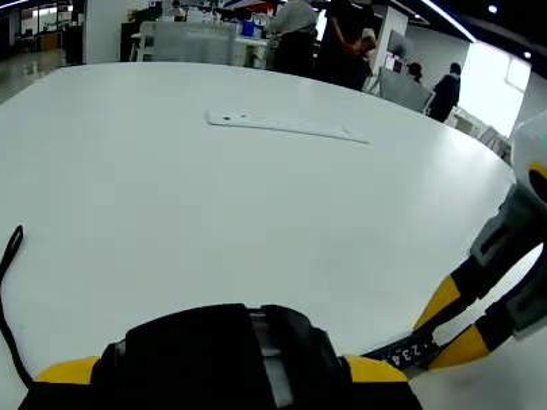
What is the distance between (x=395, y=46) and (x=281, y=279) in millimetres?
4661

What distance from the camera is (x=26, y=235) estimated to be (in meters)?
0.156

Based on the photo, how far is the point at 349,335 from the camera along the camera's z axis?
166 millimetres

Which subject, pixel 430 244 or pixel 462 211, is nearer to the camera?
pixel 430 244

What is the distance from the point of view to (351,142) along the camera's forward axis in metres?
0.481

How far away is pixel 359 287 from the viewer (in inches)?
8.00

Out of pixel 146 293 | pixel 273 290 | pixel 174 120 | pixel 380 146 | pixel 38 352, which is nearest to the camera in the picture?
pixel 38 352

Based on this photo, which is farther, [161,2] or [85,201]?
[161,2]

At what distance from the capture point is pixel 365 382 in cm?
8.2

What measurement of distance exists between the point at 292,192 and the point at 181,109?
0.839ft

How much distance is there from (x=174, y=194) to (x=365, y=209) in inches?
7.72

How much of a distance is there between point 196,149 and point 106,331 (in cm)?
23.7

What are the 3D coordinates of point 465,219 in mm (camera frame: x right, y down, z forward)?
(301, 14, 371)

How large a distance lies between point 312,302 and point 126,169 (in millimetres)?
213

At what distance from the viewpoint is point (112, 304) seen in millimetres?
140

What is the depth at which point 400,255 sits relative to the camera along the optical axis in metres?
0.250

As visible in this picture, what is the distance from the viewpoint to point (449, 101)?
335.9 centimetres

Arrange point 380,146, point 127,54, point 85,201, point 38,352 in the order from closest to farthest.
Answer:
point 38,352 → point 85,201 → point 380,146 → point 127,54

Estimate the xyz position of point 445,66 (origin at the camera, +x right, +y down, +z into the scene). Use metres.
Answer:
(3.832, -3.061, 4.867)

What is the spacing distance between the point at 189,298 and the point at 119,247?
0.065 m

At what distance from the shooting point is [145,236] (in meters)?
0.190

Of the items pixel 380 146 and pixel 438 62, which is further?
pixel 438 62

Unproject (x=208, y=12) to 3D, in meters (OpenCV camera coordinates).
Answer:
(-1.156, -4.007, 4.792)
